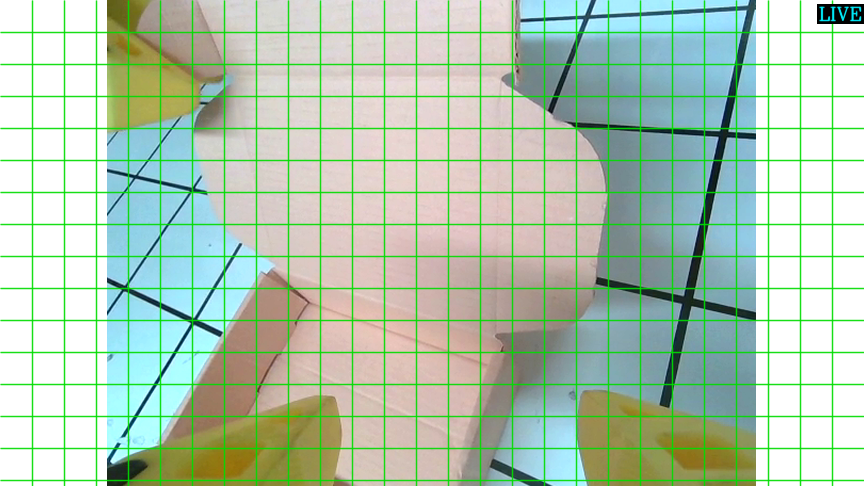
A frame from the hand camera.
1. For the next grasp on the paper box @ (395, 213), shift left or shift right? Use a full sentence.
Relative to the gripper, the paper box @ (395, 213) is on the left.
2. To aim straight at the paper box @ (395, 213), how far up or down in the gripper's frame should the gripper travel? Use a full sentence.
In the gripper's frame, the paper box @ (395, 213) sits relative to its pointing line, up or down, at 11 millimeters up.
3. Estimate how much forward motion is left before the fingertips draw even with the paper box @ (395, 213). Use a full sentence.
Counting only the direction the gripper points, the paper box @ (395, 213) is ahead of the jaw tips by 99 millimeters.
